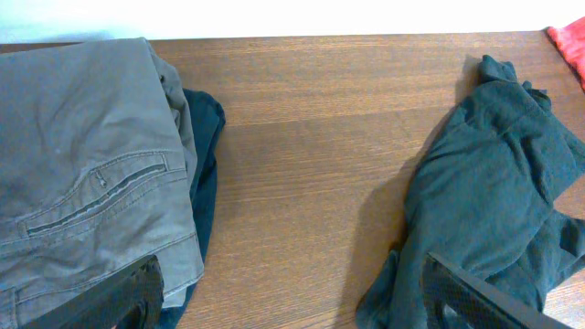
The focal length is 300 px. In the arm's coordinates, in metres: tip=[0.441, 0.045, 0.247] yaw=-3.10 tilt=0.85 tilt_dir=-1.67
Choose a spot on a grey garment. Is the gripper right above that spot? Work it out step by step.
Grey garment: at (98, 164)
Where the gripper would land: (254, 279)
Gap right in the picture ≈ -0.145 m
Gap up in the picture ≈ 0.089 m
Picture right, in the arm's axes = (cos(yaw), sin(yaw)) = (cos(-3.10), sin(-3.10)) = (-0.999, -0.042)
Picture up, in the arm's axes = (-sin(yaw), cos(yaw)) = (0.042, -0.999)
Move = gap right × picture right + gap up × picture up = -0.145 × (-0.999, -0.042) + 0.089 × (0.042, -0.999) = (0.149, -0.083) m
Goal = tip + move = (0.441, 0.045) + (0.149, -0.083) = (0.590, -0.038) m
Distance to move = √(0.149² + (-0.083)²) = 0.171 m
Lined up (within 0.02 m)? 0.171 ≥ 0.02, so no
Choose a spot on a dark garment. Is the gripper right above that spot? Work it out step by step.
Dark garment: at (503, 163)
Where the gripper would land: (254, 279)
Gap right in the picture ≈ 0.337 m
Gap up in the picture ≈ 0.155 m
Picture right, in the arm's axes = (cos(yaw), sin(yaw)) = (cos(-3.10), sin(-3.10)) = (-0.999, -0.042)
Picture up, in the arm's axes = (-sin(yaw), cos(yaw)) = (0.042, -0.999)
Move = gap right × picture right + gap up × picture up = 0.337 × (-0.999, -0.042) + 0.155 × (0.042, -0.999) = (-0.330, -0.169) m
Goal = tip + move = (0.441, 0.045) + (-0.330, -0.169) = (0.111, -0.124) m
Distance to move = √((-0.330)² + (-0.169)²) = 0.371 m
Lined up (within 0.02 m)? 0.371 ≥ 0.02, so no
